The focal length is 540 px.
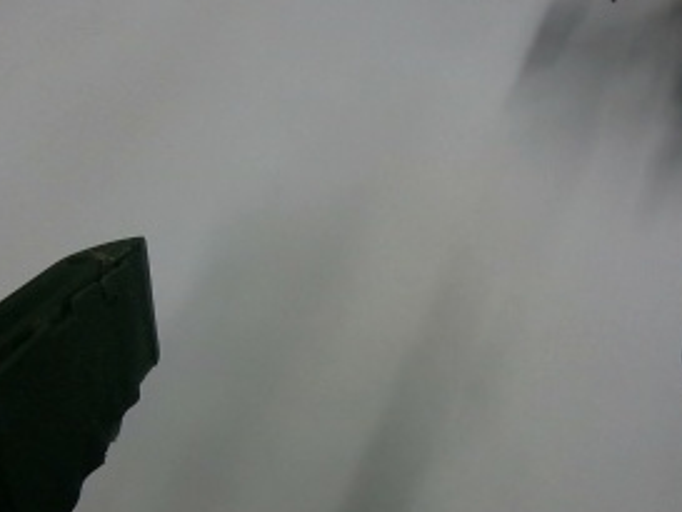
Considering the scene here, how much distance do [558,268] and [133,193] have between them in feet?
0.664

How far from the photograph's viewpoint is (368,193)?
0.259 metres

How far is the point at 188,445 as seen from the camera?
0.695 feet

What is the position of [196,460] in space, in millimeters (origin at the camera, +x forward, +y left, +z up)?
(209, 54, -77)

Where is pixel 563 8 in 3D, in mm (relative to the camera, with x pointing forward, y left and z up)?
(313, -134, 149)

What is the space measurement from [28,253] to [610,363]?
260 millimetres

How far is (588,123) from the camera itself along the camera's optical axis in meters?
0.273

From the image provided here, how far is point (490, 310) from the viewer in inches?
9.03

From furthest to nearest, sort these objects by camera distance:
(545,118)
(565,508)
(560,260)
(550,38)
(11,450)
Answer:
(550,38), (545,118), (560,260), (565,508), (11,450)

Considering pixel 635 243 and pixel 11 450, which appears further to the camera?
pixel 635 243

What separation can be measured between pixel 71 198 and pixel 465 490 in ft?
0.725

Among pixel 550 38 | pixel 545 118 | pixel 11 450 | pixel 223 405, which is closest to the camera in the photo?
pixel 11 450

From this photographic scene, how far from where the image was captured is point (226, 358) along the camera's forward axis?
22.6 cm

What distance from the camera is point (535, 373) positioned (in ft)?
0.711

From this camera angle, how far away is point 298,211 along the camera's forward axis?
256mm

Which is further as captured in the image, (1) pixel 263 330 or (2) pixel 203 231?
(2) pixel 203 231

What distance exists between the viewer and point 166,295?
24.1cm

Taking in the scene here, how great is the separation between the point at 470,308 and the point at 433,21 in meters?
0.180

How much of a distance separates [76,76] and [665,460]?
33.9 centimetres

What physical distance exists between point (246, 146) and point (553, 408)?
0.187 metres

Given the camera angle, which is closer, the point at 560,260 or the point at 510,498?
the point at 510,498

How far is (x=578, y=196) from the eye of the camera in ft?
0.831

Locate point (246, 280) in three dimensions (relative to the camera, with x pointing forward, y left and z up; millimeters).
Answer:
(242, 41, -11)
